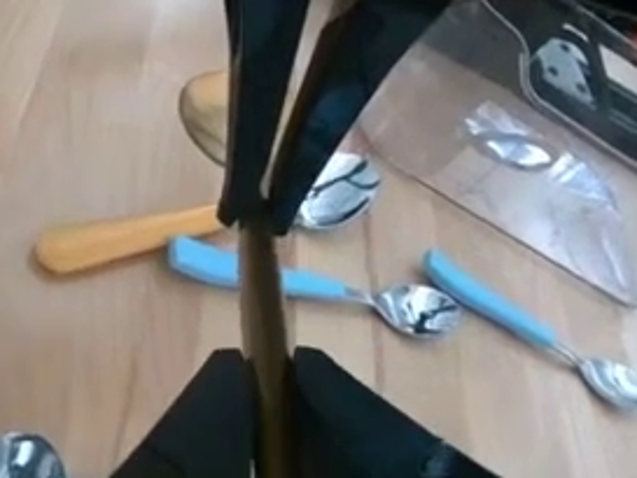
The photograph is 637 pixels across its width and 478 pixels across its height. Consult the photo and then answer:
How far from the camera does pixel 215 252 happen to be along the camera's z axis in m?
0.318

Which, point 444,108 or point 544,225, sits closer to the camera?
point 444,108

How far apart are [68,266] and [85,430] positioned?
6.3 centimetres

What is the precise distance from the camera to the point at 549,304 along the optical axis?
46.4cm

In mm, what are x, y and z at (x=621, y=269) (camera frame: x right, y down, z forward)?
(181, 18, 495)

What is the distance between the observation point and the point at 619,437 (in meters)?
0.426

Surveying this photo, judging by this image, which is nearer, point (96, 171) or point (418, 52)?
point (96, 171)

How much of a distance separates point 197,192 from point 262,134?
18.4 cm

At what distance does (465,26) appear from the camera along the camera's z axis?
402mm

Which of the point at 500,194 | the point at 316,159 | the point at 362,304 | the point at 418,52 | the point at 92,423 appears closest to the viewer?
the point at 316,159

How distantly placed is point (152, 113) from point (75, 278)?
0.111 metres

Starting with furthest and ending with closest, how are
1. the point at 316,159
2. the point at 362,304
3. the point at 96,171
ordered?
1. the point at 362,304
2. the point at 96,171
3. the point at 316,159

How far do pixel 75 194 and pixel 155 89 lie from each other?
0.089 m

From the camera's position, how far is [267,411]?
0.098 meters

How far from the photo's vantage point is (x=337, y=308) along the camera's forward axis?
355mm

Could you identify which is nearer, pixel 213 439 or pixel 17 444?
pixel 213 439

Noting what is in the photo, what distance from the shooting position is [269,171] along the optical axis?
173 millimetres

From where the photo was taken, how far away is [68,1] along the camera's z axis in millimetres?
369

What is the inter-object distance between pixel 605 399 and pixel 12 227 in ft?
1.081

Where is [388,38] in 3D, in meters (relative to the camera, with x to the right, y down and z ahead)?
(0.014, -0.043, 0.165)

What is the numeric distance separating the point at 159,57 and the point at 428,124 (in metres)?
0.152

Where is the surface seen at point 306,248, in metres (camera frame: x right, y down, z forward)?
(-0.007, 0.004, 0.368)

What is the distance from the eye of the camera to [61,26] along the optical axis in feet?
1.165
